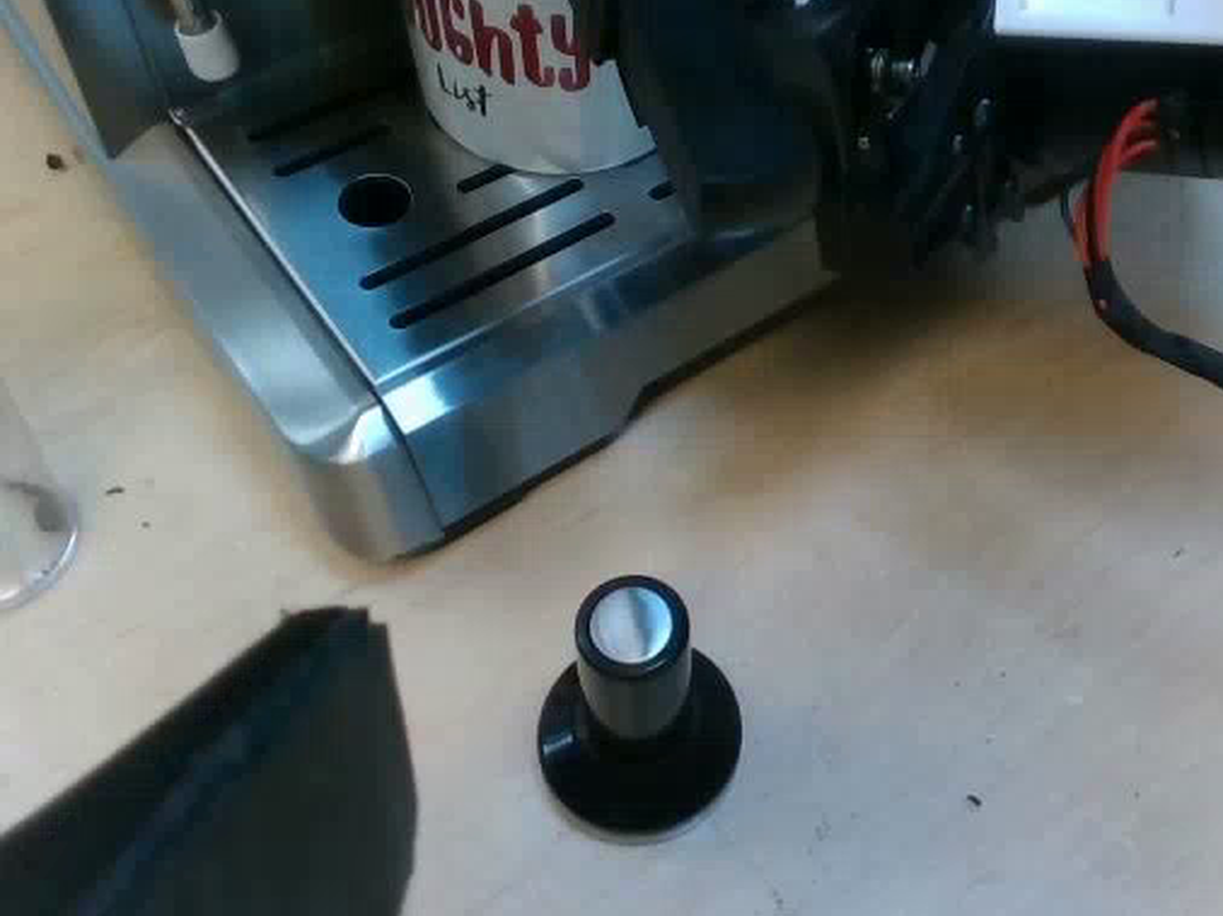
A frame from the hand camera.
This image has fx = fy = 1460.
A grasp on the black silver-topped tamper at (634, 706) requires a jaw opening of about 1.9 inches.
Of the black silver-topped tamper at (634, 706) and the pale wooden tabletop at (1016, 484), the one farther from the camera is the pale wooden tabletop.
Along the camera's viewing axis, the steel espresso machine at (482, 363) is 14.3 inches out.
